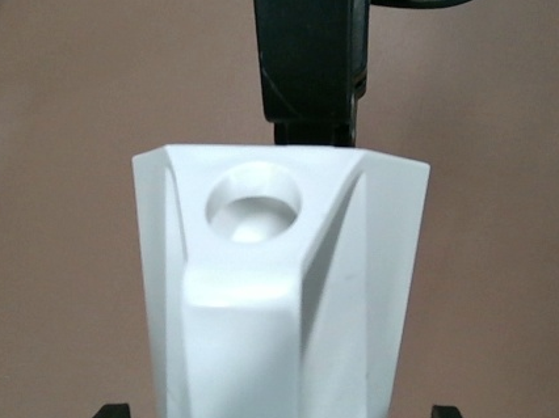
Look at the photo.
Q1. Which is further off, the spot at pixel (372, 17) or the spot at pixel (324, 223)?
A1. the spot at pixel (372, 17)

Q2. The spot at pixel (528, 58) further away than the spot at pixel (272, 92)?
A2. yes

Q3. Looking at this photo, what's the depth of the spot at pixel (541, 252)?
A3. 56.1 centimeters

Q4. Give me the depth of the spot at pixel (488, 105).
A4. 59.2 centimeters

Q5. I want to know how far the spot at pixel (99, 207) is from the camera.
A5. 60.3 centimeters

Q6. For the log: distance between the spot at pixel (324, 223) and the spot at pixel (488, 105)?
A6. 52.5 centimeters

